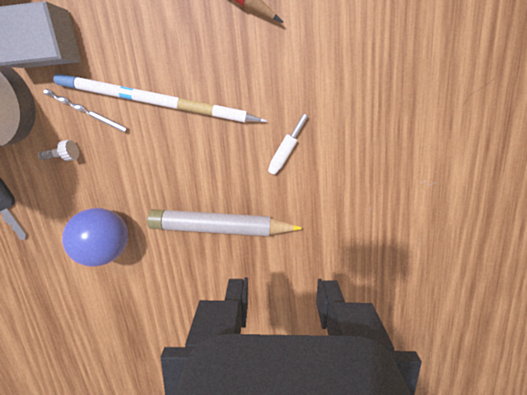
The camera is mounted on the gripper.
<question>Which way is the block from the gripper, left or right? Answer in JSON.</question>
<answer>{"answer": "left"}</answer>
<question>Which way is the ball from the gripper, left or right? Answer in JSON.</question>
<answer>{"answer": "left"}</answer>
<question>Which way is the marker at (x=216, y=223) from the gripper, left or right? Answer in JSON.</question>
<answer>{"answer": "left"}</answer>
<question>Which way is the bolt from the gripper, left or right? Answer in JSON.</question>
<answer>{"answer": "left"}</answer>
<question>Which way is the pen at (x=155, y=99) from the gripper, left or right? Answer in JSON.</question>
<answer>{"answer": "left"}</answer>
<question>Which way is the drill bit from the gripper, left or right? Answer in JSON.</question>
<answer>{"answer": "left"}</answer>
<question>Please estimate how far the ball lies ahead of the gripper tips along its pointing axis. In centimetres, please. No need to be exact. Answer in JSON.</question>
<answer>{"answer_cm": 4}</answer>
<question>Identify whether the spot at (x=33, y=360) is left or right of the gripper in the image. Answer in JSON.</question>
<answer>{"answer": "left"}</answer>
